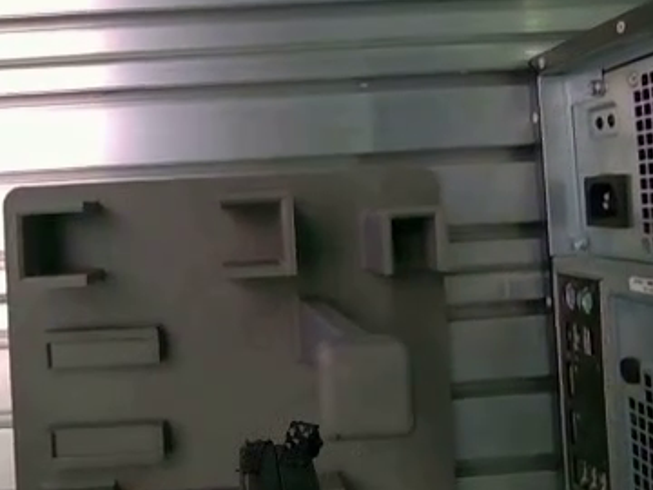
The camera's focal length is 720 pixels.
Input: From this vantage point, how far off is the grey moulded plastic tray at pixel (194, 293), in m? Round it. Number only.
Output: 0.35
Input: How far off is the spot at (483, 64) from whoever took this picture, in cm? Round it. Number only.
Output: 38
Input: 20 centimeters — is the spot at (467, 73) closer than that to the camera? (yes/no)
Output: No.
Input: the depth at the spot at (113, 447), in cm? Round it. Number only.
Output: 34
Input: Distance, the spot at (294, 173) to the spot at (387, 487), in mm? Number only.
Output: 163
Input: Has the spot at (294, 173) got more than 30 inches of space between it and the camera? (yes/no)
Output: No.
